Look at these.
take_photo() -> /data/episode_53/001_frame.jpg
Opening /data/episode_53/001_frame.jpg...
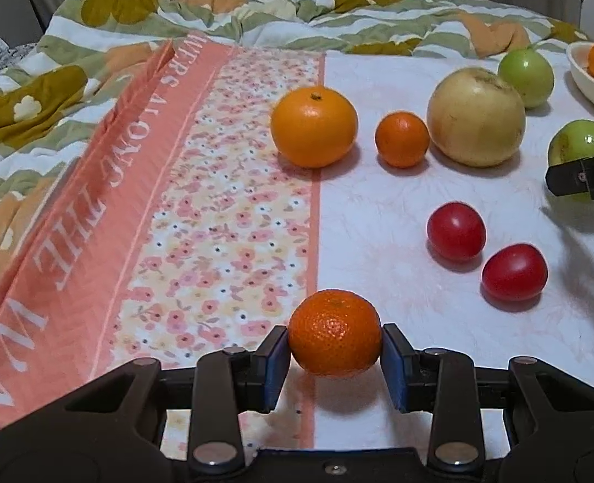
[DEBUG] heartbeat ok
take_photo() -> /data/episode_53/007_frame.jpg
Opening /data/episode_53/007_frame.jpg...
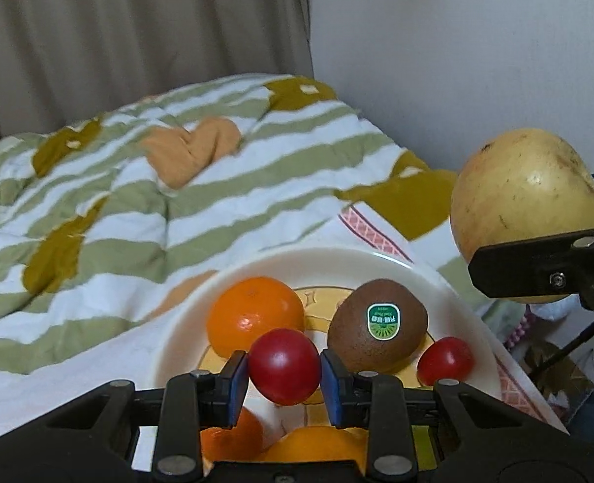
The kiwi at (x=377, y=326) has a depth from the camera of 19 cm.
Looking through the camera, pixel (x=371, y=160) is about 68 cm away.
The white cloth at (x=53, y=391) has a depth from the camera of 22 cm.
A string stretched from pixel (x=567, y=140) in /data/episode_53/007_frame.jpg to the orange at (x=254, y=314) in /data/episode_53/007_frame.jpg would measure 63 cm.
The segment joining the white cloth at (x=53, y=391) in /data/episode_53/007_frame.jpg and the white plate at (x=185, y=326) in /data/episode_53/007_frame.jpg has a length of 13 cm.
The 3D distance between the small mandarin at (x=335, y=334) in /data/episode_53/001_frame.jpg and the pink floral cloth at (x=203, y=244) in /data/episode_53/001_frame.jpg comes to 13 cm.
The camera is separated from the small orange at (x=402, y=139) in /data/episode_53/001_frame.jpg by 25 cm.
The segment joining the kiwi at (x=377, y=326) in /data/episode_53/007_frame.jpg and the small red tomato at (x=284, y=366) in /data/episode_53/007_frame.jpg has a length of 8 cm.
